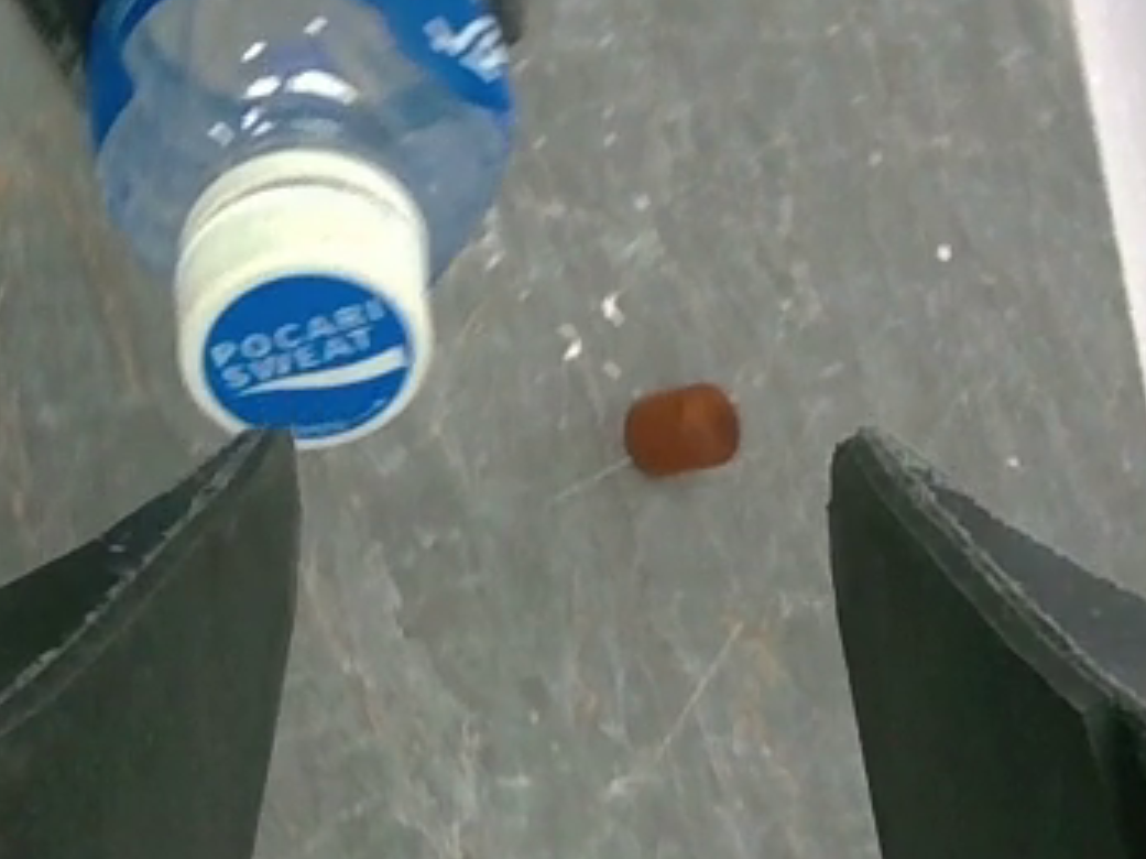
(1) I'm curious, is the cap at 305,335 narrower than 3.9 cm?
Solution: Yes.
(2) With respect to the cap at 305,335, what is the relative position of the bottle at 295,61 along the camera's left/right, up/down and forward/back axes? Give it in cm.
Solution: 0.6 to the left, 3.5 up, 2.2 forward
